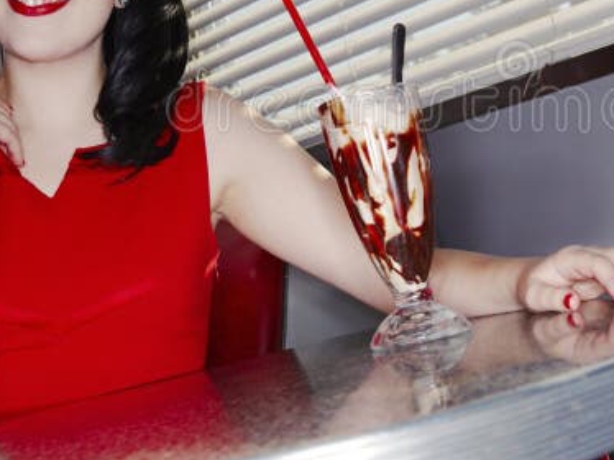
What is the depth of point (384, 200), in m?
0.93
